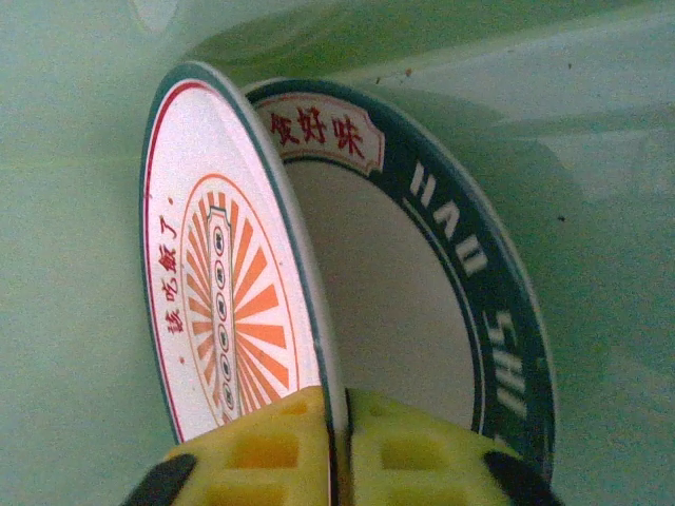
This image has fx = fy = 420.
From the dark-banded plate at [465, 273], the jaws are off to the left as seen in the photo.
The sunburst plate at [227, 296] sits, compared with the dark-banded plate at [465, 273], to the left in the photo.
